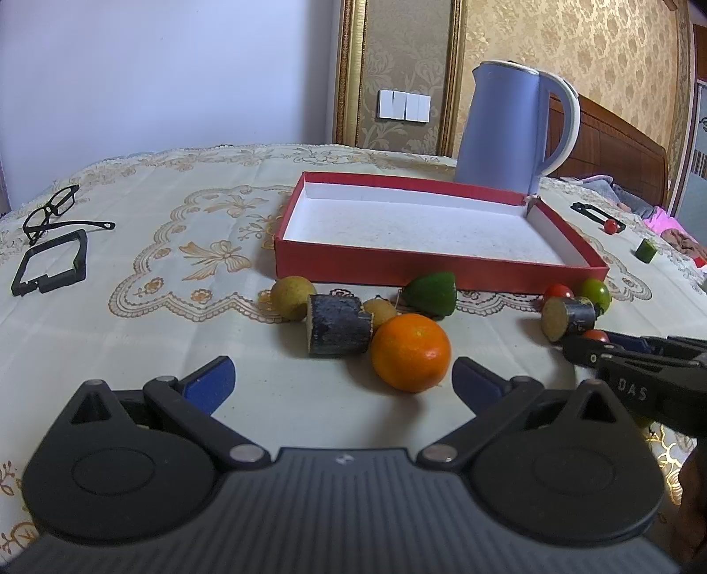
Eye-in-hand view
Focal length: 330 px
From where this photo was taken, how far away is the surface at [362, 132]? 91.0 cm
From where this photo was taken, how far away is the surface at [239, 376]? 17.0 cm
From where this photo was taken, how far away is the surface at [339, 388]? 17.0 cm
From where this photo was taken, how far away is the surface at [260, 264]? 26.5 cm
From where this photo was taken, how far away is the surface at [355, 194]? 39.4 cm
